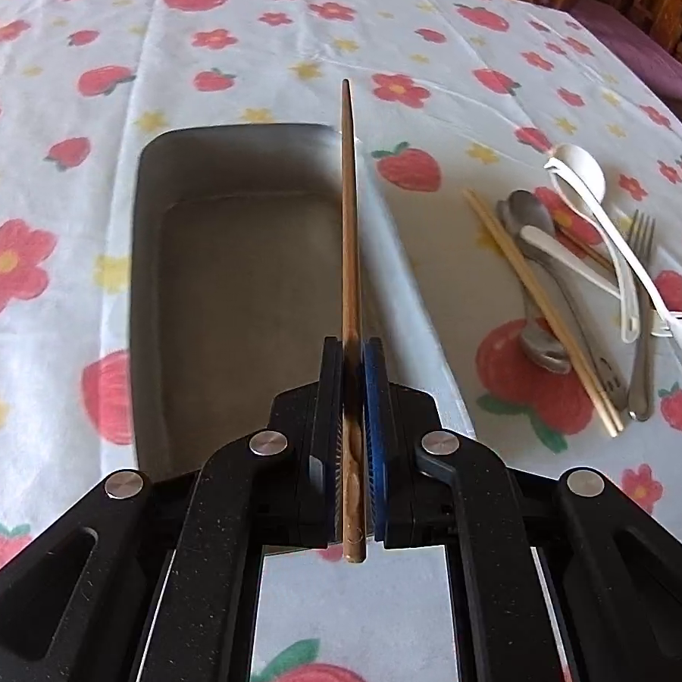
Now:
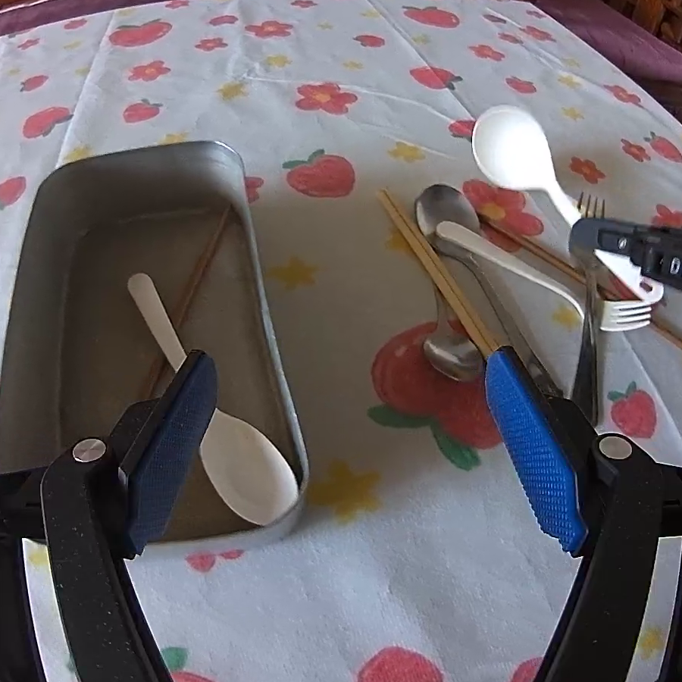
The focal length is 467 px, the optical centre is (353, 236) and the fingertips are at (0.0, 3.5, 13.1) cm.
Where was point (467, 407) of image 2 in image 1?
[556, 398]
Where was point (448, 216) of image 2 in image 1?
[531, 221]
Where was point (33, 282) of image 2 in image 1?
[138, 260]
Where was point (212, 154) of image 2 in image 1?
[324, 138]
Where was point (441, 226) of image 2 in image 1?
[525, 230]
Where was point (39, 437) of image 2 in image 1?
[151, 431]
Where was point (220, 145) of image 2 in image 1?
[332, 130]
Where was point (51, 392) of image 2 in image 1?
[154, 380]
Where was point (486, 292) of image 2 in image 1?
[564, 294]
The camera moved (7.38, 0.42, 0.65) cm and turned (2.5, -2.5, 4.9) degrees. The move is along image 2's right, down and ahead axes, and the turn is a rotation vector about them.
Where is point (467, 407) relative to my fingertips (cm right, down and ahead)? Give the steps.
Match in image 1: (556, 398)
Lens distortion: too large to triangulate
Estimated depth: about 21.8 cm
Right of the camera: about 5.8 cm
Down from the camera: about 8.6 cm
From the fingertips = (right, down, depth) - fingertips = (5.8, 8.6, 21.8) - (0.0, 3.5, 13.1) = (5.8, 5.1, 8.7) cm
If I closed now, would that point be between the fingertips? no
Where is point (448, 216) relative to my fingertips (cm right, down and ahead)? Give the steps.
Match in image 1: (531, 221)
Lens distortion: too large to triangulate
Estimated depth: about 29.2 cm
Right of the camera: about 6.1 cm
Down from the camera: about -1.3 cm
From the fingertips = (right, down, depth) - fingertips = (6.1, -1.3, 29.2) - (0.0, 3.5, 13.1) = (6.1, -4.8, 16.1) cm
If I closed now, would that point be between the fingertips? no
